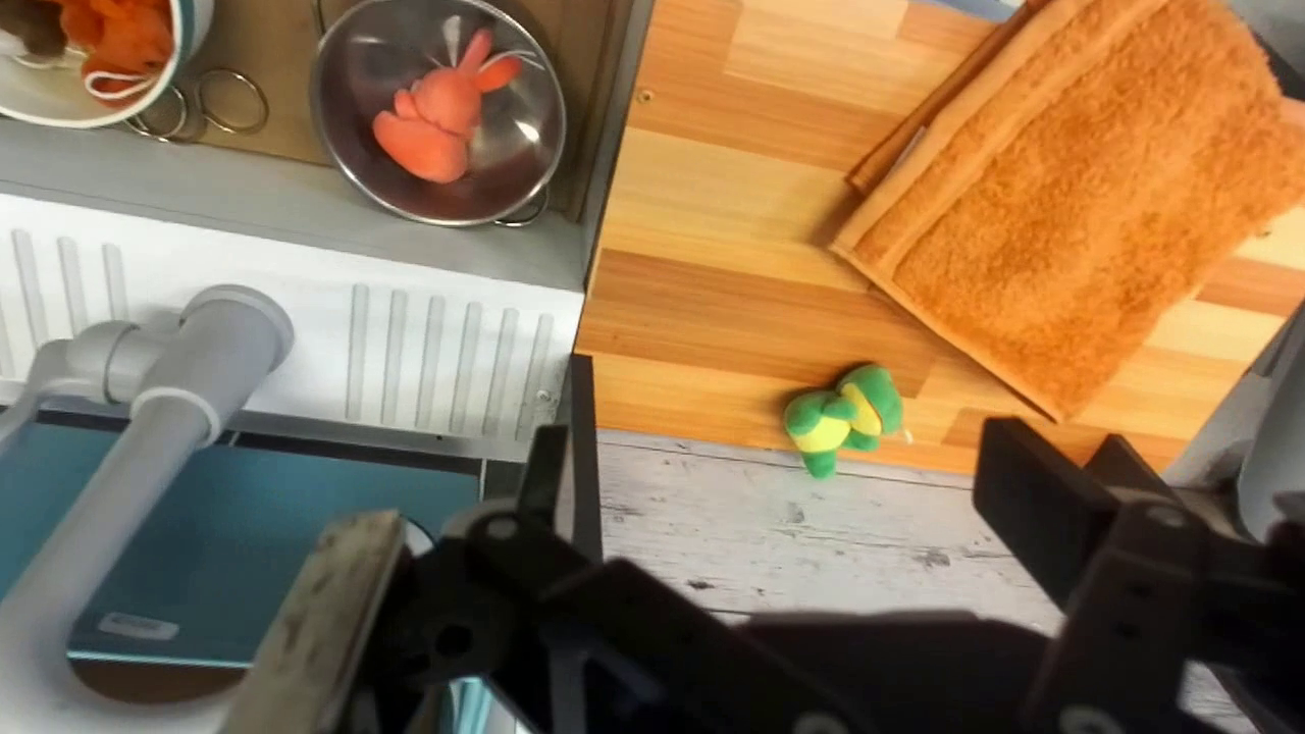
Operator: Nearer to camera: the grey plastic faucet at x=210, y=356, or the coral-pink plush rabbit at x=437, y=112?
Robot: the grey plastic faucet
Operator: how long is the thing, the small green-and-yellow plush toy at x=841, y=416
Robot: ~6.2 cm
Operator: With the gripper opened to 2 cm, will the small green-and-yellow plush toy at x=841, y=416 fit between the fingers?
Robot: no
